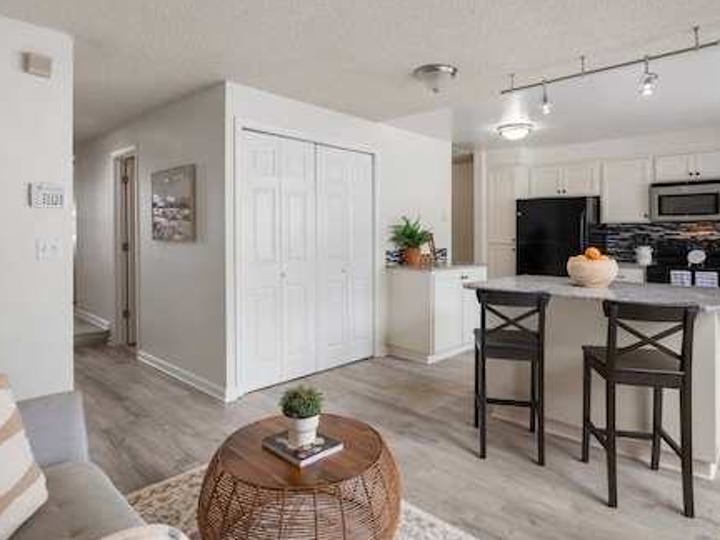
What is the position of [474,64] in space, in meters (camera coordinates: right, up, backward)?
(0.76, 1.38, -3.06)

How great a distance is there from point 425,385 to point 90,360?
324cm

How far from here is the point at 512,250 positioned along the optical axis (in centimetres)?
631

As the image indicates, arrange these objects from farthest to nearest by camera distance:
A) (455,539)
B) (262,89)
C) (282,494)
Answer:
(262,89) > (455,539) > (282,494)

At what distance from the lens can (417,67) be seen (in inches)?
123

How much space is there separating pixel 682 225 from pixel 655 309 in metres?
4.19

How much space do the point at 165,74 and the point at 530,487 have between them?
3.43 metres

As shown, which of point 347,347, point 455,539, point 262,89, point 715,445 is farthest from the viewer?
point 347,347

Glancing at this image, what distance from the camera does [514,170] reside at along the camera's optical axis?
6283 mm

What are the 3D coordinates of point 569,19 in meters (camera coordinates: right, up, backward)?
(1.10, 1.32, -2.41)

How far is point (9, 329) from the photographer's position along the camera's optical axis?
249 cm

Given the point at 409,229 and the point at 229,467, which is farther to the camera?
the point at 409,229

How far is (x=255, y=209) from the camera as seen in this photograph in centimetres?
373

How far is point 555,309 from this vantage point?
2.92 meters

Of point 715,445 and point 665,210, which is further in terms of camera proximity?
point 665,210

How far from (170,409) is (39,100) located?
2.16 meters

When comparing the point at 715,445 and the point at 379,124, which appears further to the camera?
the point at 379,124

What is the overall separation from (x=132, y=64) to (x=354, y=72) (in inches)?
58.9

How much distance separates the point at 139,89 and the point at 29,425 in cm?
285

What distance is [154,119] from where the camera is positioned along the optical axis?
14.2 feet

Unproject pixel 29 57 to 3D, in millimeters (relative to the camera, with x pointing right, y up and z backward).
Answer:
(-1801, 1160, -2474)

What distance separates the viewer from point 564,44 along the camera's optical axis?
8.93 feet

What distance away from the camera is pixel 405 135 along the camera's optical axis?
5.11 m
